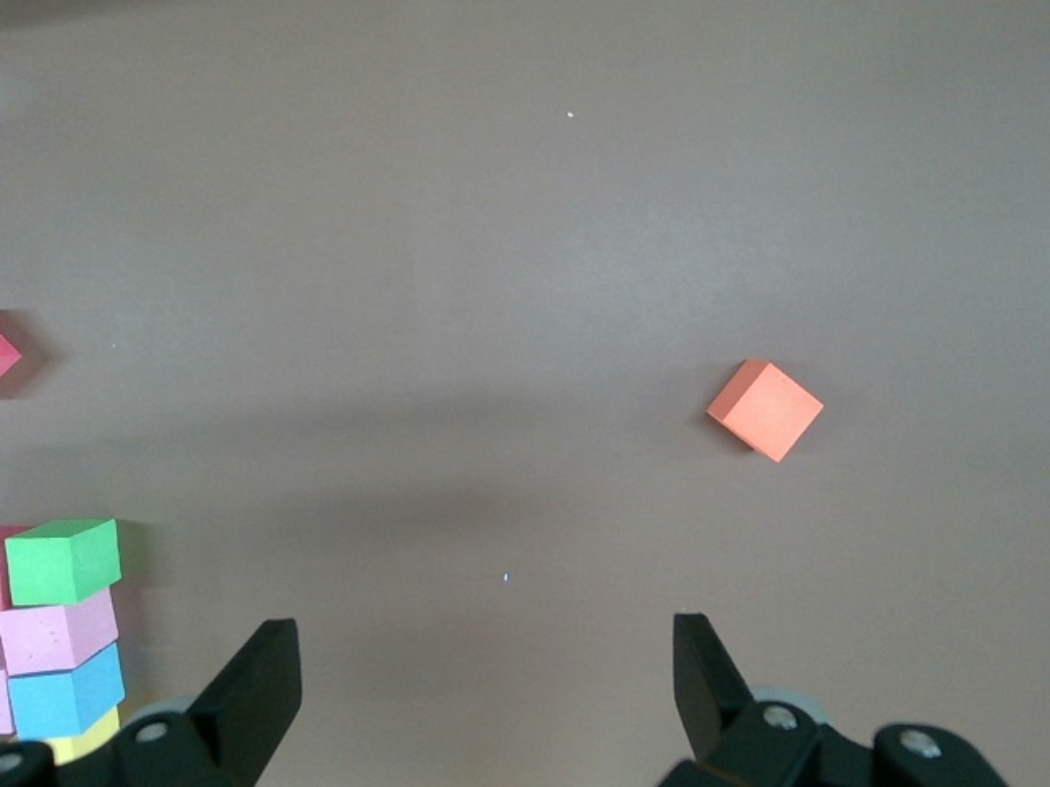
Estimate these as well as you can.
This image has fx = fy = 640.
Question: Is it false or true that the pink block at (41, 638) lies on the side of the orange cube at (763, 405) opposite the right?
Answer: True.

Question: If I exchange the positions of the green block at (63, 561) and the orange cube at (763, 405), which way does the orange cube at (763, 405) travel in this photo, left or right?
Answer: Left.

